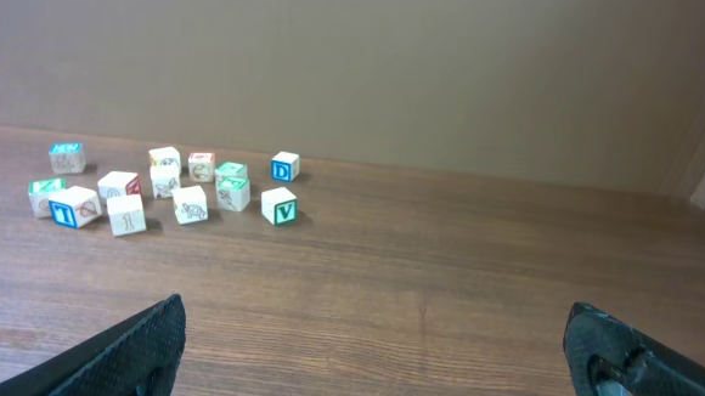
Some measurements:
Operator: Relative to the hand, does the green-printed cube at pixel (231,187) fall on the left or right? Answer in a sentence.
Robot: Measured against the claw, the green-printed cube at pixel (231,187) lies left.
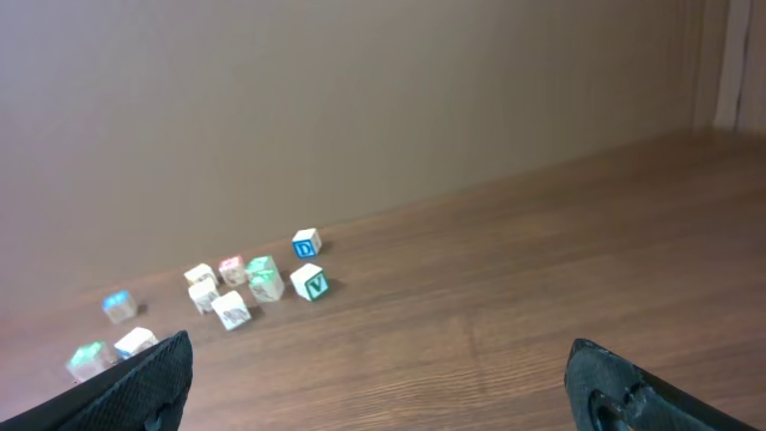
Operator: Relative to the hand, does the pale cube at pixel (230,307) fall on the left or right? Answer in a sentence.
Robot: Measured against the claw, the pale cube at pixel (230,307) lies left.
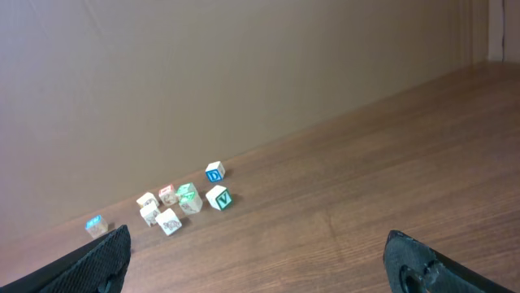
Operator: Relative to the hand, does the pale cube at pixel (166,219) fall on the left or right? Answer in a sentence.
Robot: Measured against the claw, the pale cube at pixel (166,219) lies left.
